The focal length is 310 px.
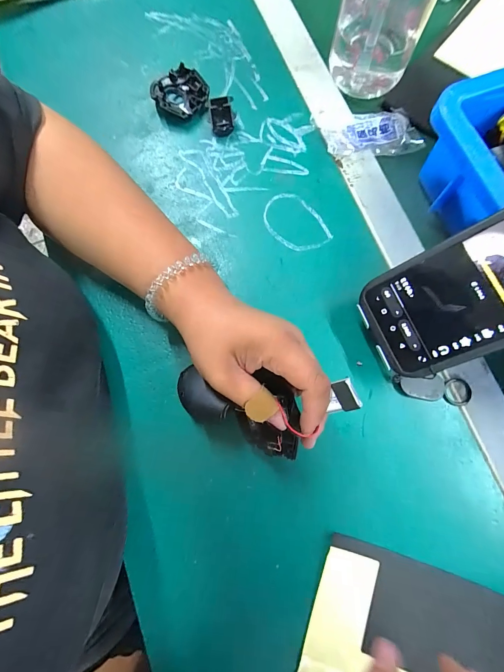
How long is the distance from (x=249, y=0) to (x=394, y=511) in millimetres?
541

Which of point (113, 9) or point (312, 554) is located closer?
point (312, 554)

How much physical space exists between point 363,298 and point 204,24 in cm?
37.0

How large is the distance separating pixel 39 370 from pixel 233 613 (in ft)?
0.748

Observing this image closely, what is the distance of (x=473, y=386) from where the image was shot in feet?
0.869

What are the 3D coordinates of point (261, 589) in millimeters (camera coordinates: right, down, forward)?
(8, 194, 237)

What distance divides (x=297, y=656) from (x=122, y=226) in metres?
0.346

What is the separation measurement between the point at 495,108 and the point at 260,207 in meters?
0.220

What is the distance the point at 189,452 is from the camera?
0.846 feet

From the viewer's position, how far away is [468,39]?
383mm

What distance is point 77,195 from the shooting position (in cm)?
23.9

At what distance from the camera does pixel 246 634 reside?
23.2 cm

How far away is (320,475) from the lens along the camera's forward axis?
0.249 metres

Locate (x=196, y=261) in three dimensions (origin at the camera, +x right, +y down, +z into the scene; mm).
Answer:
(-42, -56, 235)

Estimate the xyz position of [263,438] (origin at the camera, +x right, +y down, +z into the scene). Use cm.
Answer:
(0.9, 8.0, 24.1)

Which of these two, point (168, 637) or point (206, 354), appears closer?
point (206, 354)

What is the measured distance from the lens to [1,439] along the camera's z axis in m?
0.163

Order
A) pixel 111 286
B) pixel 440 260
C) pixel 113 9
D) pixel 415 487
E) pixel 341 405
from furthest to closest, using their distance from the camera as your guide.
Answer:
pixel 113 9
pixel 111 286
pixel 415 487
pixel 440 260
pixel 341 405

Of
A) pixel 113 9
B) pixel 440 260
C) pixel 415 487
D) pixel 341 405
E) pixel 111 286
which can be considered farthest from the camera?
pixel 113 9

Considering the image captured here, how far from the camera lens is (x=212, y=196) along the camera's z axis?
309 millimetres

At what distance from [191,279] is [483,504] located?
0.949 feet

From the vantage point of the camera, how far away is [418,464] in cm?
25.2

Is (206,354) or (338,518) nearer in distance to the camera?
(206,354)
